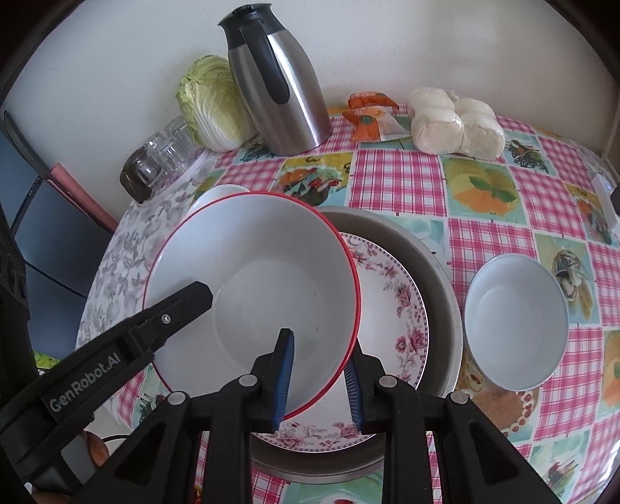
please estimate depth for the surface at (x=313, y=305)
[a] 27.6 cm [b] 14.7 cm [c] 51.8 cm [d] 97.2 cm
b
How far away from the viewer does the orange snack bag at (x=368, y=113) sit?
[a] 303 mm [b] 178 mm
a
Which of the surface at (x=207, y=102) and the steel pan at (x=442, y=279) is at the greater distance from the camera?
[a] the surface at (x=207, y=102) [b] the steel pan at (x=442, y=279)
a
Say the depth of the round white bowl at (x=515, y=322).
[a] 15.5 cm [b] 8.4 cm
a
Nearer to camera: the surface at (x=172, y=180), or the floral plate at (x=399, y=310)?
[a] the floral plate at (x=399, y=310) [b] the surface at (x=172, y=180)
a
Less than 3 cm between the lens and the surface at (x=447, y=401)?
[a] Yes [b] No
b
